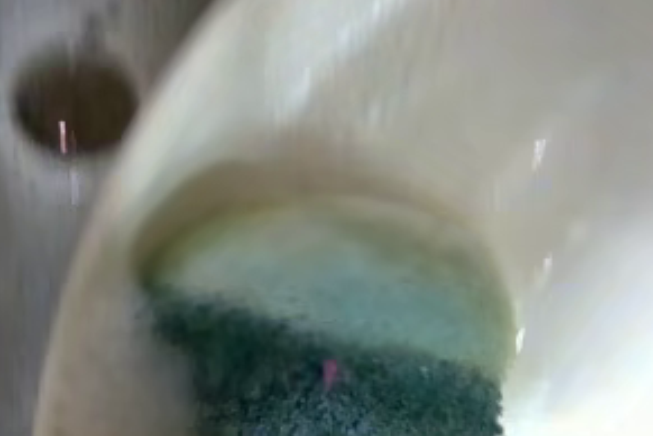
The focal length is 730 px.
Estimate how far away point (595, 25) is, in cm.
8.9
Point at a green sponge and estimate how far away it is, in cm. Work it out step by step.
Pixel: (326, 300)
Endpoints: (190, 380), (500, 285)
Size in the image = sqrt((500 - 190)**2 + (380 - 285)**2) = 324 px
Physical size ~ 4.1 cm
Depth = focal length * physical size / size in the image = 730 * 4.1 / 324 = 9.2 cm
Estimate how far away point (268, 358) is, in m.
0.09
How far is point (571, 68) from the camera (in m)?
0.09
